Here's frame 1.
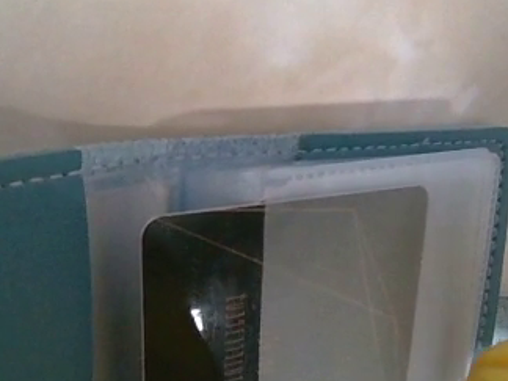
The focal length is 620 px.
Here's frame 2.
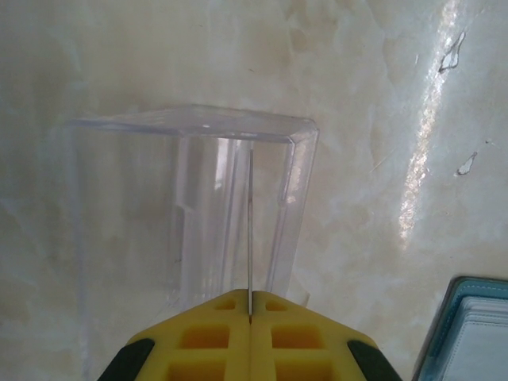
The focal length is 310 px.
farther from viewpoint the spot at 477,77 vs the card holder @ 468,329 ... The card holder @ 468,329
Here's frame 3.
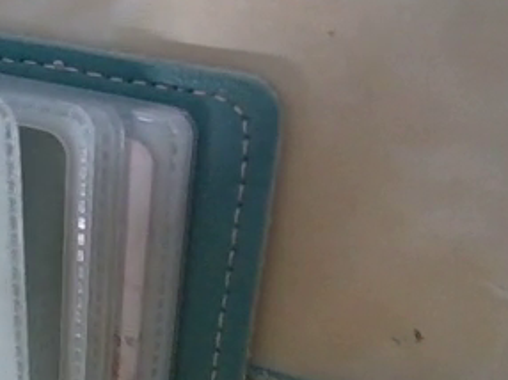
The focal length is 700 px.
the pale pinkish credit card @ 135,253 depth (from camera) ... 89 mm
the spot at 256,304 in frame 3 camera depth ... 93 mm
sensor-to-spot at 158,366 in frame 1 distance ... 84 mm
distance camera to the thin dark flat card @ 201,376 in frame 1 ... 88 mm
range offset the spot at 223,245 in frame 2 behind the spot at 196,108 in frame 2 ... 25 mm
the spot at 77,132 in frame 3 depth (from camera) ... 81 mm
